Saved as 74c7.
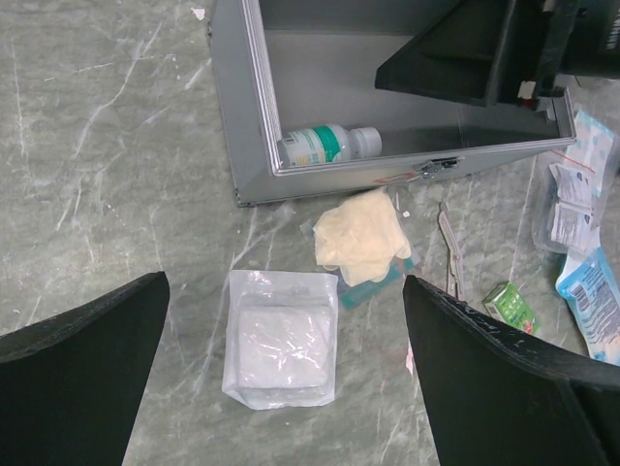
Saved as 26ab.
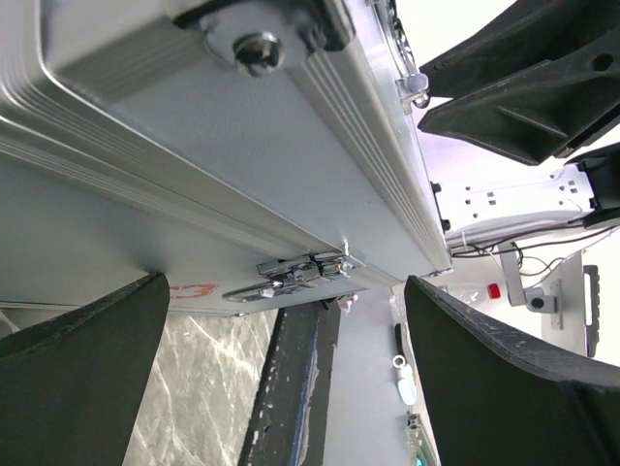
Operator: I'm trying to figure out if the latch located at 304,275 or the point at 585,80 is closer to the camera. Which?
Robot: the latch located at 304,275
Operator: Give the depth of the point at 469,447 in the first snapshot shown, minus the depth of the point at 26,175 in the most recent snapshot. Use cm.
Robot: 2 centimetres
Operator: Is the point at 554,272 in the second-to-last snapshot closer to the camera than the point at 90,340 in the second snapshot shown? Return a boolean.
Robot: false
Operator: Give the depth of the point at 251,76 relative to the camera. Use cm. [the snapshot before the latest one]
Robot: 25 centimetres
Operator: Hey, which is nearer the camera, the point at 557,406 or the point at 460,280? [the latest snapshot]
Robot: the point at 557,406
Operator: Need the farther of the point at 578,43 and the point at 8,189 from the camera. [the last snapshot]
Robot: the point at 578,43
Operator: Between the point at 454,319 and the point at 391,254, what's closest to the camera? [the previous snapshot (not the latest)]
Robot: the point at 454,319
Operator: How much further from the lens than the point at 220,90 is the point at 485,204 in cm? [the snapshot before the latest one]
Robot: 10 centimetres
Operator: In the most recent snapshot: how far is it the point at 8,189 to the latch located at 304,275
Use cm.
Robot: 12 centimetres
